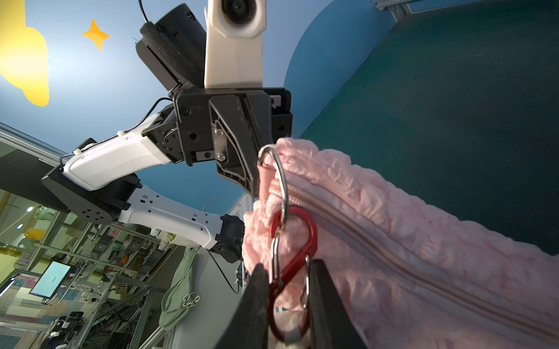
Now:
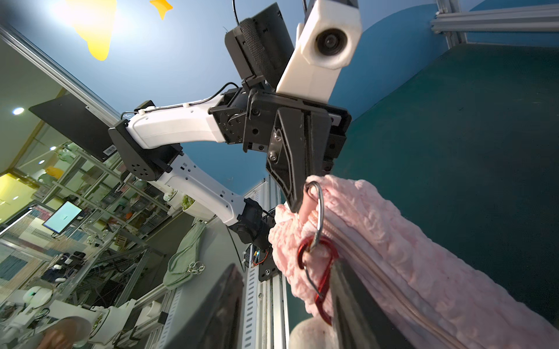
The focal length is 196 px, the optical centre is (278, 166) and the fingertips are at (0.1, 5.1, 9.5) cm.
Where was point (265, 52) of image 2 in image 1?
[184, 56]
